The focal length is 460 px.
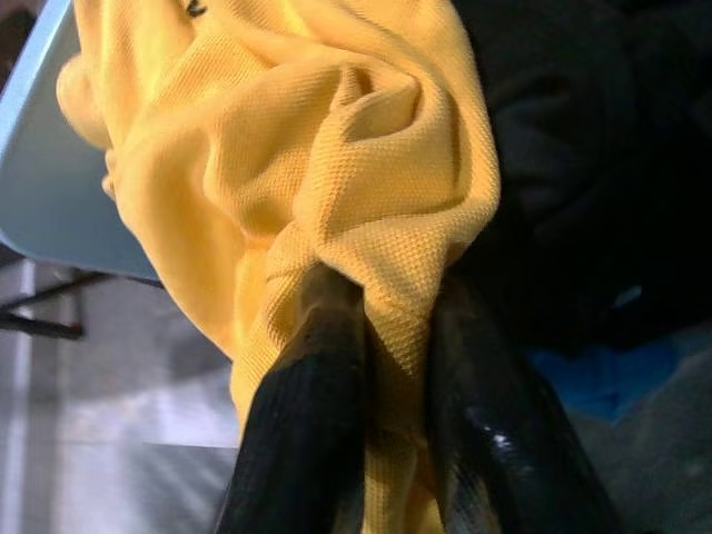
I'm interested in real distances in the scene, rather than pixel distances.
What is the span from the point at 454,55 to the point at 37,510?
50.77 inches

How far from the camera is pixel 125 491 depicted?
3.116 ft

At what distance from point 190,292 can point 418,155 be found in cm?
9.0

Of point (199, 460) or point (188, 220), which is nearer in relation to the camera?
point (188, 220)

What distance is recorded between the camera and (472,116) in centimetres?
9.7

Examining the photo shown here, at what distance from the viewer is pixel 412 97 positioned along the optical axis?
97 millimetres

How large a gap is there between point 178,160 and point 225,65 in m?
0.03

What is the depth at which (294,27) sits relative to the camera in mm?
120

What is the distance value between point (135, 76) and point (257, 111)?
9.2cm

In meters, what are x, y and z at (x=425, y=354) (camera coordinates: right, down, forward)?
(0.011, 0.013, 0.073)

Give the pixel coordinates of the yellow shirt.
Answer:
(333,146)

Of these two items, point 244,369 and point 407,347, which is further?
point 244,369

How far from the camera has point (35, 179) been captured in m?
0.24

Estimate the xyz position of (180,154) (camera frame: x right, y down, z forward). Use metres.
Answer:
(-0.049, -0.033, 0.122)

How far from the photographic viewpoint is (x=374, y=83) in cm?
10.0

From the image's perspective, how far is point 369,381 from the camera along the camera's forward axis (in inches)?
2.92

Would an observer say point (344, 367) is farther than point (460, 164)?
No

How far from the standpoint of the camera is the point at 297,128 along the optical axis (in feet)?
0.35
